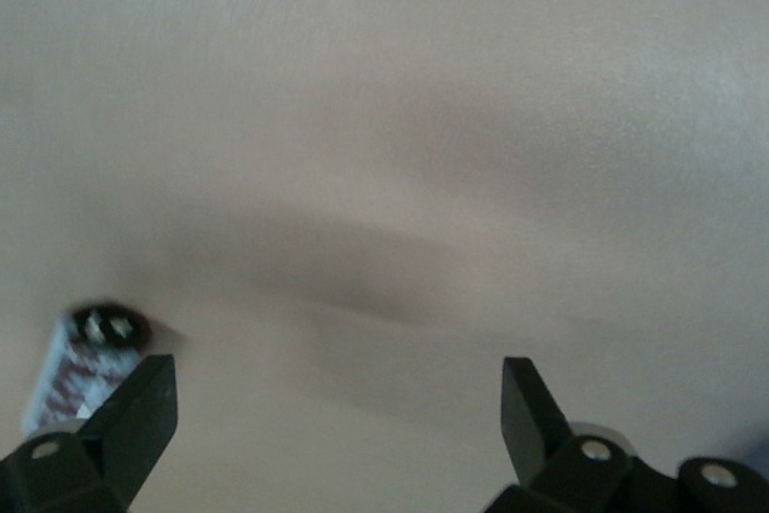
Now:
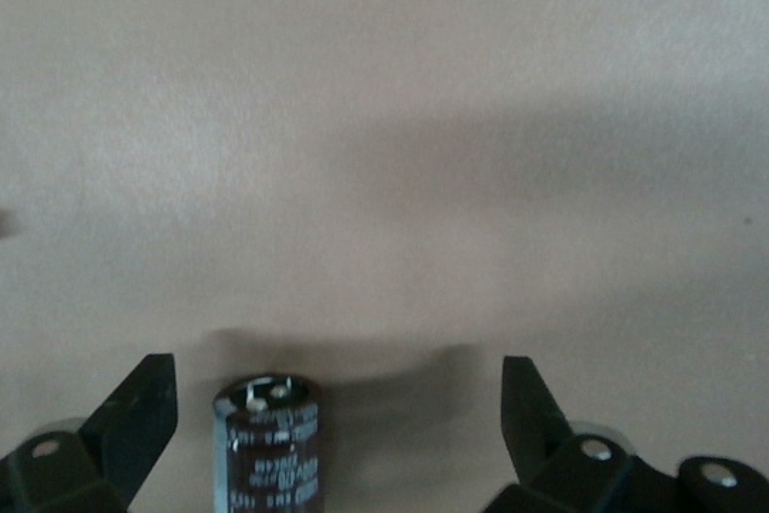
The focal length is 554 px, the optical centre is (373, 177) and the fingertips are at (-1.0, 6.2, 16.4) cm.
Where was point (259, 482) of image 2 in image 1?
[70, 388]
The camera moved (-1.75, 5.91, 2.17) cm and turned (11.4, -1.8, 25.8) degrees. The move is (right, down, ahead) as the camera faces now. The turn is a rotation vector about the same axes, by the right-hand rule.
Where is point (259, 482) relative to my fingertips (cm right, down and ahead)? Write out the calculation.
Match in image 1: (70, 388)
Lens distortion: small
Without the rotation = (70, 388) rotated by (-11.4, 1.8, -25.8) degrees = (216, 645)
Disparity in y = 645 - 482 = 163 px
Pixels from centre = 645 - 177 = 468 px
Depth = (focal length * move down - pixels from centre * move ahead) / disparity = (554 * 5.91 - 468 * 2.17) / 163 = (3274.14 - 1015.56) / 163 = 2258.58 / 163 = 13.9 cm
Right of the camera = (x - centre x) * depth / focal length = (259 - 373) * 13.9 / 554 = -2.9 cm
Down from the camera = (y - centre y) * depth / focal length = (482 - 177) * 13.9 / 554 = 7.7 cm
Offset = (right, down, depth) - fingertips = (-2.9, 7.7, 13.9) - (-1.0, 6.2, 16.4) = (-1.9, 1.5, -2.5) cm
Would the fingertips close on that exact spot? maybe
